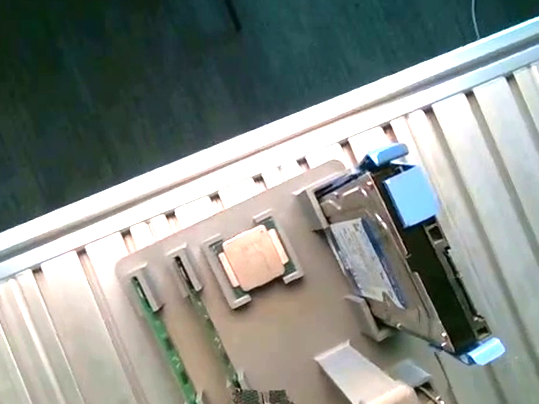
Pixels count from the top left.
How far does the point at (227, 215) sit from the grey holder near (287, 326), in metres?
Taking depth into account, the grey holder near (287, 326) and the point at (227, 215) are 0.104 meters apart.

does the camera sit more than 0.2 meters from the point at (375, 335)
yep

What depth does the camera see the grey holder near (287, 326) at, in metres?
From the look of it, the grey holder near (287, 326) is 0.368 meters from the camera.

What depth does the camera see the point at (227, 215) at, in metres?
In camera coordinates, the point at (227, 215) has a depth of 0.375 meters.

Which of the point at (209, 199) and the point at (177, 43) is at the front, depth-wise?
Out of the point at (209, 199) and the point at (177, 43), closest to the camera is the point at (209, 199).

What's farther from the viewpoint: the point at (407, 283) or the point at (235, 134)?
Between the point at (407, 283) and the point at (235, 134), the greater distance from the camera belongs to the point at (235, 134).

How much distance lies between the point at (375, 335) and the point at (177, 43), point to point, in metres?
A straight line from the point at (375, 335) to the point at (177, 43) would be 1.123 meters long.

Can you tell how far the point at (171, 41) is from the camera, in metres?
From the lens, the point at (171, 41) is about 1.263 meters away.

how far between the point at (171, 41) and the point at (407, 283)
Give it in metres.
The distance from the point at (171, 41) to the point at (407, 283) is 1.179 meters.

